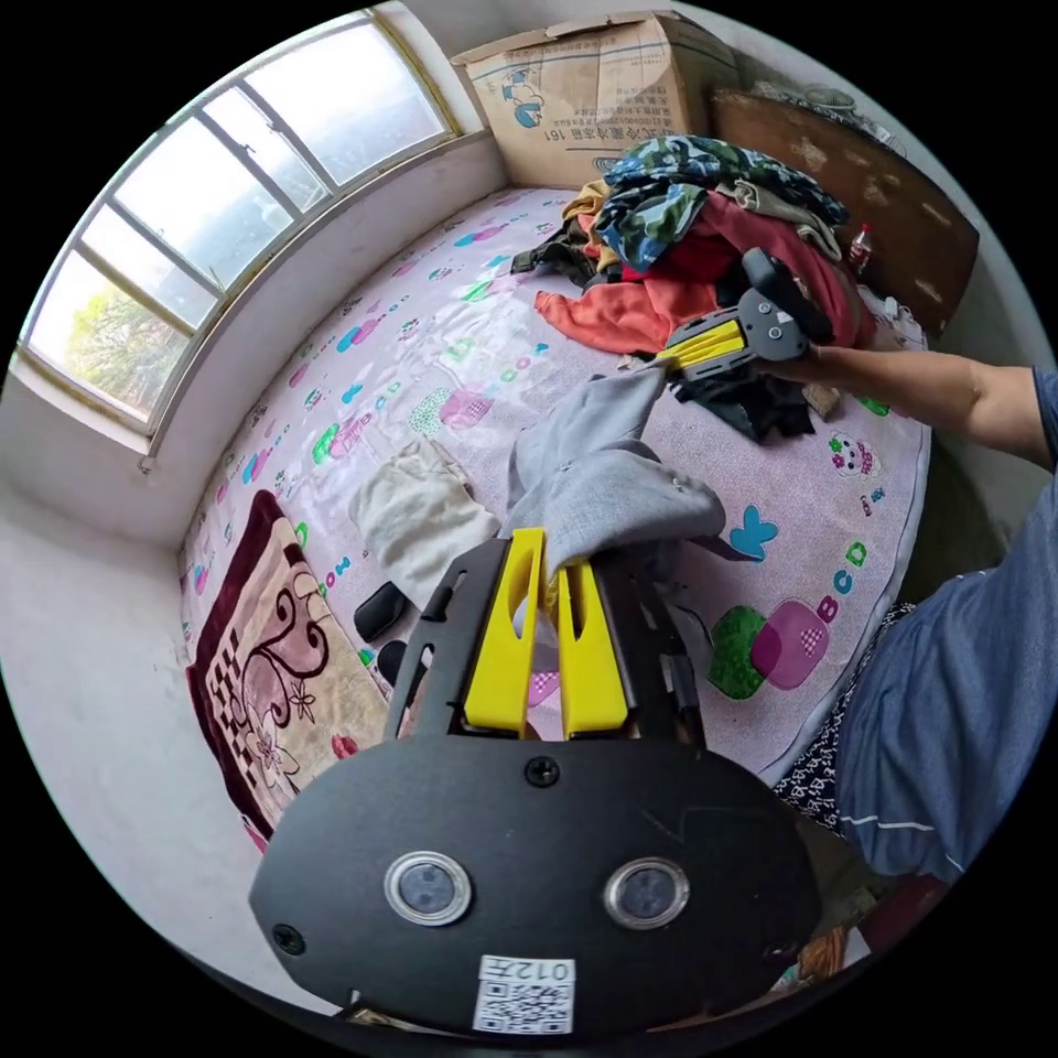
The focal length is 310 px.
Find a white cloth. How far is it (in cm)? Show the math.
Location: (417, 516)
Edge pixels: (377, 560), (464, 477)
Span in the image = √((464 - 377)² + (560 - 477)²) = 120 px
Actual span ≈ 24.3 cm
Depth = focal length × actual span / span in the image = 310 × 24.3 / 120 = 62.8 cm
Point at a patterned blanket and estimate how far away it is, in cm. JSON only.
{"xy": [281, 692], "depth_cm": 62.4}
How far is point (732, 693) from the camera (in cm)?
40.1
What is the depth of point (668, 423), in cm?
55.4
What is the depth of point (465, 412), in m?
0.70
